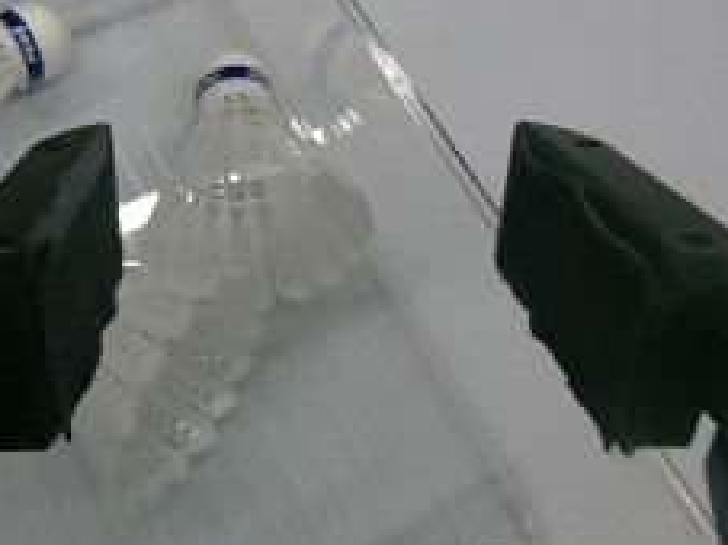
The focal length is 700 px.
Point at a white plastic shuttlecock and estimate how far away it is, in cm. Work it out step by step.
Location: (261, 216)
Edges: (182, 153), (371, 224)
Size in the image = √((371 - 182)² + (224 - 153)²) = 202 px
Actual size ≈ 5.6 cm
Depth = focal length · actual size / size in the image = 700 · 5.6 / 202 = 19.4 cm
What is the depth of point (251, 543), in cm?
19.6
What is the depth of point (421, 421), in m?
0.21
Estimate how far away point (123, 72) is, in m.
0.25
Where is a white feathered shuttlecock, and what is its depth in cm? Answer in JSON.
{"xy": [142, 373], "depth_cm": 15.1}
